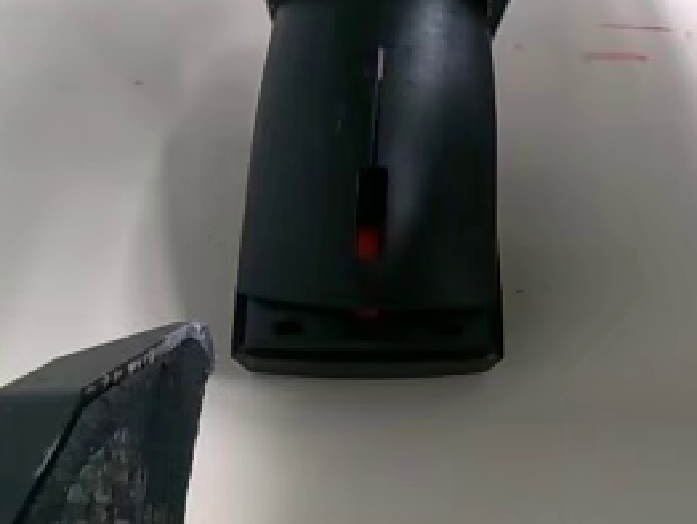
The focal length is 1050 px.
The distance from the camera to the surface at [38, 432] is seventy-three millimetres.
In this image, the surface at [546, 113] is behind the surface at [482, 469] by roughly eighty-nine millimetres.
distance from the surface at [240, 506] to the surface at [482, 469] is roughly forty-eight millimetres
Seen from the camera, the surface at [586, 437] lies at a depth of two hundred fourteen millimetres.
Relative to the camera, the surface at [129, 434] sits at a depth of eighty-three millimetres.
In this image, the depth of the surface at [312, 131] is roughly two hundred thirty-two millimetres.
A straight line from the surface at [129, 434] to the surface at [546, 113] would be two hundred thirty-four millimetres long.
